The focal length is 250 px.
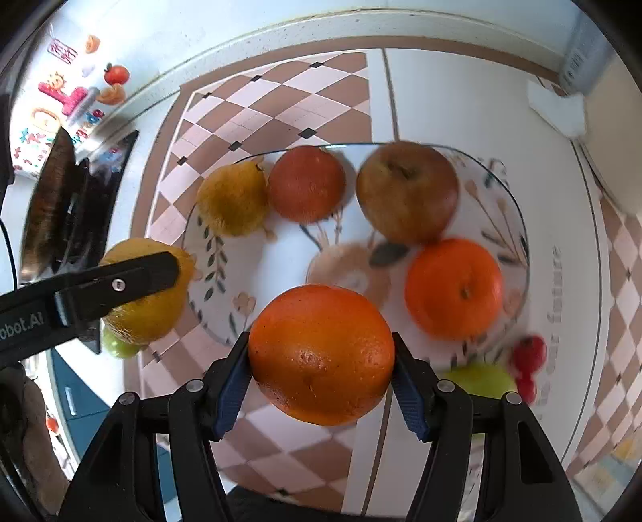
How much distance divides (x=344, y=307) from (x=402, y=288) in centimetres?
9.4

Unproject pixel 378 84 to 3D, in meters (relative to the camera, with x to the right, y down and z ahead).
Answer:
(0.062, -0.196, 0.198)

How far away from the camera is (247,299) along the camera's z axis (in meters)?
0.196

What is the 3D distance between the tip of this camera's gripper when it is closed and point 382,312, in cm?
6.0

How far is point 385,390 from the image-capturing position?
89mm

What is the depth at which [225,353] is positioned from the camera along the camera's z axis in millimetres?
206

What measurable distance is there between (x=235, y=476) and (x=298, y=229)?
266 mm

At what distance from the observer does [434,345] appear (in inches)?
5.75

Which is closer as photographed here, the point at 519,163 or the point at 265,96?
the point at 519,163

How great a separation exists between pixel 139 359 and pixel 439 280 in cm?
33.1

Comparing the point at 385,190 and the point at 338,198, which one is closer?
the point at 385,190

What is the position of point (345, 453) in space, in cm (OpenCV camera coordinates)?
(2.2, 15.3, 16.9)

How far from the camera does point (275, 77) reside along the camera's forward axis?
9.21 inches

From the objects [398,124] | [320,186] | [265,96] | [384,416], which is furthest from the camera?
[265,96]

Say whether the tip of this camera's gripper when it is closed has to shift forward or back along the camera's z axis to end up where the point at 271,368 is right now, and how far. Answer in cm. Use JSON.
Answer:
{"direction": "back", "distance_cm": 4.4}

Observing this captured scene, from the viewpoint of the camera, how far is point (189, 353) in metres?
0.217

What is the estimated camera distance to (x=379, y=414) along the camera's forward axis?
0.167 metres

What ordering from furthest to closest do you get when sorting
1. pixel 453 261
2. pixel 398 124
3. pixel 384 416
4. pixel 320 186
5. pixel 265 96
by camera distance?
1. pixel 265 96
2. pixel 398 124
3. pixel 384 416
4. pixel 320 186
5. pixel 453 261

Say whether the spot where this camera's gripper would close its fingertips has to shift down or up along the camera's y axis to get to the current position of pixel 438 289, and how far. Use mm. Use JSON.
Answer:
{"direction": "up", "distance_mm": 28}

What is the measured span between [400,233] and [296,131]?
0.157 m

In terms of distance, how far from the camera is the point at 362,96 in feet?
0.660

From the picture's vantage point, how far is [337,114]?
0.205 meters

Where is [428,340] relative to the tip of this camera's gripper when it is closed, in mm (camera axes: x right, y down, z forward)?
(72, 9, 21)

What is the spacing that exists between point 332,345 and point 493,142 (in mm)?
230

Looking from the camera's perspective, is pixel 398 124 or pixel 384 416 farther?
pixel 398 124

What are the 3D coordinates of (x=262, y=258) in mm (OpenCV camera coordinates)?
(-46, -11, 197)

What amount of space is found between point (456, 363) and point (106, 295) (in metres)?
0.194
